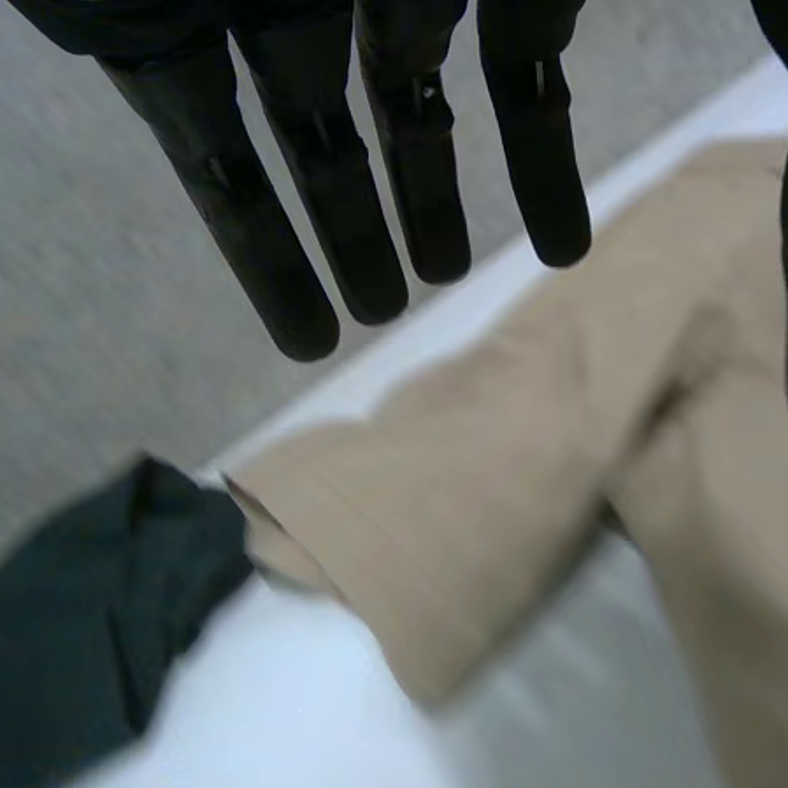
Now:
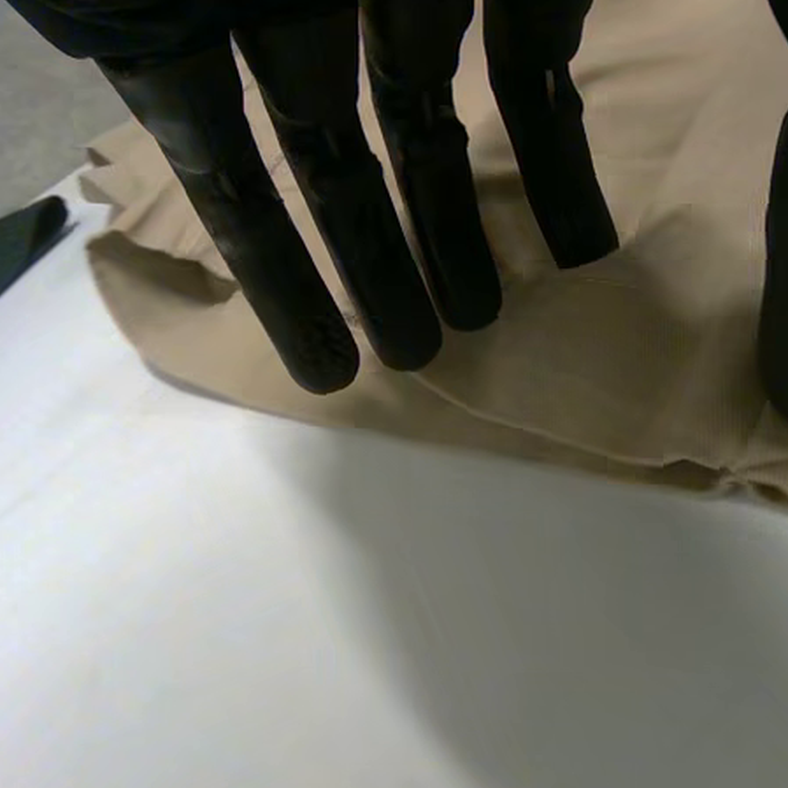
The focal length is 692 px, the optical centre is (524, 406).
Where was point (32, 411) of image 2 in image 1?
[338, 762]
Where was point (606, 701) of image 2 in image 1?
out of view
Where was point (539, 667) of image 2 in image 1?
out of view
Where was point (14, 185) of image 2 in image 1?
[276, 392]
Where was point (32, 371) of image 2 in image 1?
[328, 687]
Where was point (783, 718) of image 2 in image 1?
out of view
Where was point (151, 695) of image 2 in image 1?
out of view
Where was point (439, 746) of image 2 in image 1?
out of view
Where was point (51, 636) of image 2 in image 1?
out of view
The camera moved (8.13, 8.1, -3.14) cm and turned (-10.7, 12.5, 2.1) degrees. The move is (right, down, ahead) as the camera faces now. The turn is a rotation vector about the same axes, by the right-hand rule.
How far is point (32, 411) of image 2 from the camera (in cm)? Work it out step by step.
In image 1: (338, 762)
Lens distortion: small
Corrected for the turn = (338, 762) rotated by (10.7, -12.5, -2.1) degrees = (197, 642)
Disparity in y = 642 - 411 = 231 px
Pixels from centre = 642 - 406 = 236 px
Depth = (focal length · move down - pixels from centre · move ahead) / disparity = (692 · 8.1 - 236 · (-3.14)) / 231 = (5605.2 - (-741.04)) / 231 = 6346.24 / 231 = 27.5 cm
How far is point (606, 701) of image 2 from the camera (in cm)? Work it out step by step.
In image 1: out of view, so can't triangulate
Estimated depth ≈ 13.7 cm
